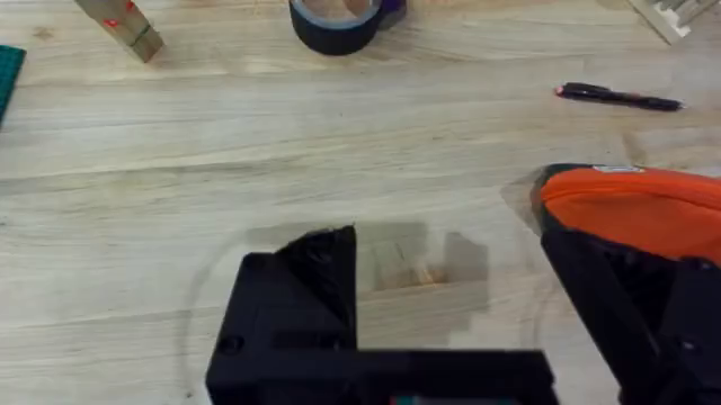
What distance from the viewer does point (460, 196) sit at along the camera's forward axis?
41.4 centimetres

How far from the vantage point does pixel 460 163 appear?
1.376 ft

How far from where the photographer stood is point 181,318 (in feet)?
1.24

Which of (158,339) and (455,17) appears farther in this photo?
(455,17)

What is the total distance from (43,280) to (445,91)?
1.403 ft

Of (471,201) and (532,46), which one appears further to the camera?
(532,46)

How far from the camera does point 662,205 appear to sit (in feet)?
1.10

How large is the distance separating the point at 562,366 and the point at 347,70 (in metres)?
0.36

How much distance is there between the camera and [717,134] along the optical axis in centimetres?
44.3

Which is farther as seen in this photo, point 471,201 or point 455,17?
point 455,17

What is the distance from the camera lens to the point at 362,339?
0.39 m

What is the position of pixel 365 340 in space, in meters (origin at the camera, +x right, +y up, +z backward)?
(0.008, -0.126, -0.386)

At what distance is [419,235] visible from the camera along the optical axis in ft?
1.33

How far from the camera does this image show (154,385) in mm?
367

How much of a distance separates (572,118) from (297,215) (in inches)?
12.05

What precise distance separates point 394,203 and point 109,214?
27.3 cm

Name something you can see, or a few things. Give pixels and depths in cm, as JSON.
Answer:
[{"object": "tape roll", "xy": [335, 24], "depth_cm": 38.2}]

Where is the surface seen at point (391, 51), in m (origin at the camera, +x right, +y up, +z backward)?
(0.036, 0.164, -0.433)
